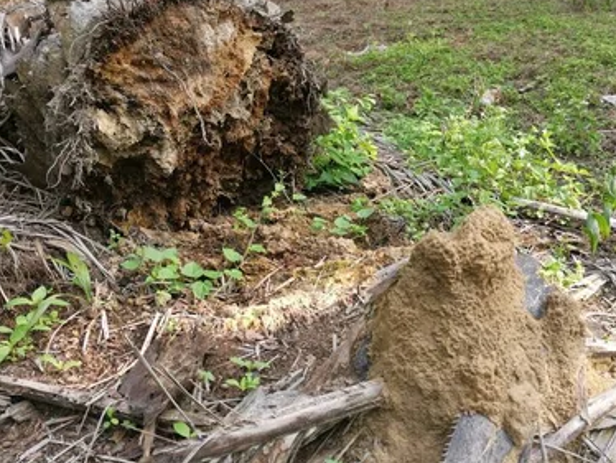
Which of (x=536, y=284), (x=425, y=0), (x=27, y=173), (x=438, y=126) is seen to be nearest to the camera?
(x=536, y=284)

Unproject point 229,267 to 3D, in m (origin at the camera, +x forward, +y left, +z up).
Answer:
(3.23, 0.34, -0.16)

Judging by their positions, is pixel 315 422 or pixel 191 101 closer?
pixel 315 422

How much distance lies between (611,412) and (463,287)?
0.63m

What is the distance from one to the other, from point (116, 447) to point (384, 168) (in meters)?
2.30

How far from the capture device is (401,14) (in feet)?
27.1

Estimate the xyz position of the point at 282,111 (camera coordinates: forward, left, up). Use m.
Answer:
(3.83, 0.13, 0.63)

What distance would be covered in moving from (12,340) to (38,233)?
61 centimetres

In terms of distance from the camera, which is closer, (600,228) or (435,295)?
(435,295)

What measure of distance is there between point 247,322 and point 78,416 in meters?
0.69

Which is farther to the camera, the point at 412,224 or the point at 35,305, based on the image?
the point at 412,224

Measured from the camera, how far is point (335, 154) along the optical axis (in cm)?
403

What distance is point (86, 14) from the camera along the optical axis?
3.11 m

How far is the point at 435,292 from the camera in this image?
213 cm

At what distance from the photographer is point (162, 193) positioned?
3.48 m

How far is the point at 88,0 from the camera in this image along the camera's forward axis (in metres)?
3.16

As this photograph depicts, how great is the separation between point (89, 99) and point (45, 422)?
4.33 feet

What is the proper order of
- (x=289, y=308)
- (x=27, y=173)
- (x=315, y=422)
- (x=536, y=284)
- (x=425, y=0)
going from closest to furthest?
(x=315, y=422), (x=536, y=284), (x=289, y=308), (x=27, y=173), (x=425, y=0)

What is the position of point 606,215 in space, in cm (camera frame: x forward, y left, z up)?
(321, -130, 7)

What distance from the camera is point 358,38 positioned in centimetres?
748

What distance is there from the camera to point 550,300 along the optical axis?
7.48ft

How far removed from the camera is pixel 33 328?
9.31 feet

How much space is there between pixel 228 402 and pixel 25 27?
95.5 inches
